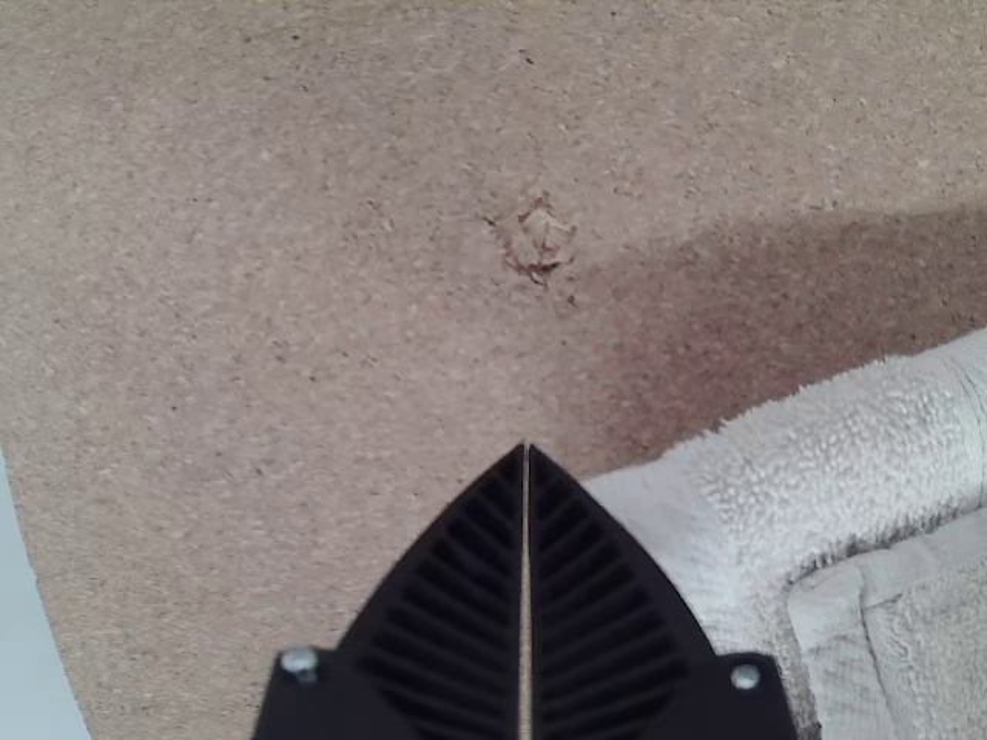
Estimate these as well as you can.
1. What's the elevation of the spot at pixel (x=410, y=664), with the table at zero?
About 2.1 in.
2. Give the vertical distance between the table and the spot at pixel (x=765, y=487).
About 0.9 in.
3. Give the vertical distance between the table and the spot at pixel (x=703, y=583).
About 1.0 in.
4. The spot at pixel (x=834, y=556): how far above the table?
About 0.9 in.
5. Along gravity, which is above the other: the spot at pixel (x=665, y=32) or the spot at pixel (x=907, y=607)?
The spot at pixel (x=907, y=607).
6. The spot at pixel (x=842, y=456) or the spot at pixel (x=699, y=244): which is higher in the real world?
The spot at pixel (x=842, y=456).
